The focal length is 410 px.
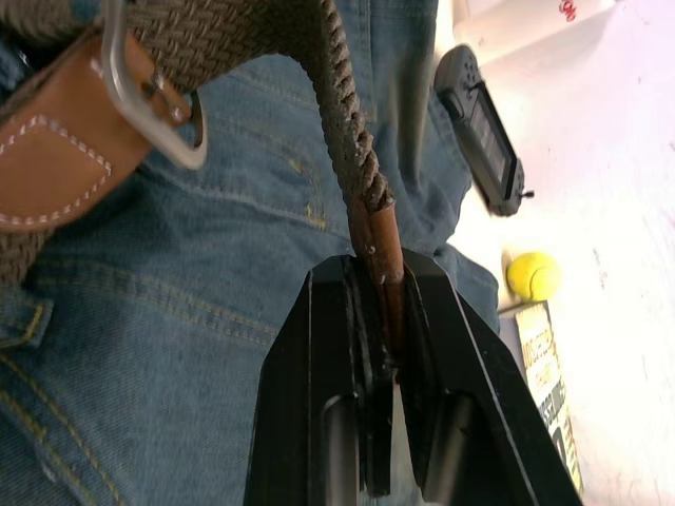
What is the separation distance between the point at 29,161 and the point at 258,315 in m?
0.115

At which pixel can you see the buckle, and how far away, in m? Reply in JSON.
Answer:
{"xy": [140, 102], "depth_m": 0.095}

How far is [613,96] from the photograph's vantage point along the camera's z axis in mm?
532

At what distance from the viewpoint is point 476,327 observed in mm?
67

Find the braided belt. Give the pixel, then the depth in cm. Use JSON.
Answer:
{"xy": [349, 137], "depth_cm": 7.7}

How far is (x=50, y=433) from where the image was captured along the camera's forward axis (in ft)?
0.383

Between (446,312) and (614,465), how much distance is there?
0.631 m

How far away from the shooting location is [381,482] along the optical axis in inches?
2.84

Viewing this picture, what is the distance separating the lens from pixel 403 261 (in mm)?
78

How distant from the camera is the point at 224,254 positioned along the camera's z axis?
0.603 ft

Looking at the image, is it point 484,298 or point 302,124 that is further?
point 484,298

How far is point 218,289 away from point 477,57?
0.537m

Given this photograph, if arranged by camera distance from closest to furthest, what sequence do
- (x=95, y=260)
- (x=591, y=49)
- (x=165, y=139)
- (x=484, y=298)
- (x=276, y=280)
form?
1. (x=165, y=139)
2. (x=95, y=260)
3. (x=276, y=280)
4. (x=484, y=298)
5. (x=591, y=49)

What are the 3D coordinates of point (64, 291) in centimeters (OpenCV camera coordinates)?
(-8.5, 1.3, 12.9)

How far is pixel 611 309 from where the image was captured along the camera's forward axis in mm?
533

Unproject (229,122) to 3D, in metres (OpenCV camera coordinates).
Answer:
(-0.052, -0.062, 0.200)

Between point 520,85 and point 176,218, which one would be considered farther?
point 520,85

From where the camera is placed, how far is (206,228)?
178 mm

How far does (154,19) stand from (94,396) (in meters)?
0.110
